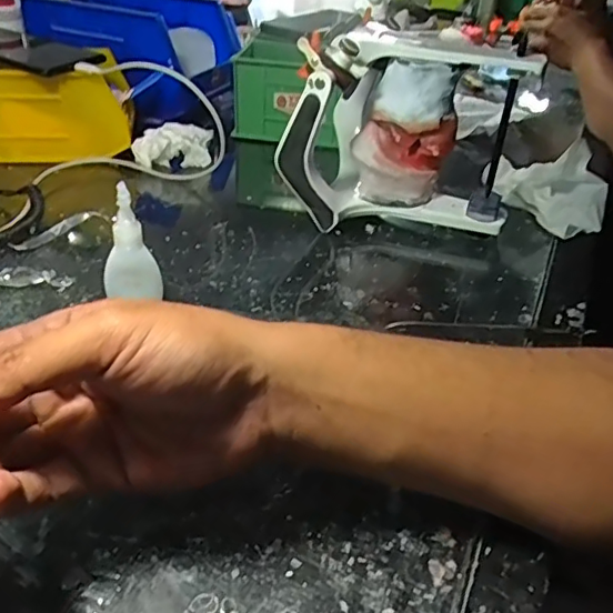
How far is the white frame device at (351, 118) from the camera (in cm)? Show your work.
Opposite edges: (307, 59), (545, 59)
Real size ~ 20.3 cm
Apparent size = 545 - 307 = 238 px
Focal length ~ 620 px
Depth = focal length * real size / apparent size = 620 * 20.3 / 238 = 52.9 cm
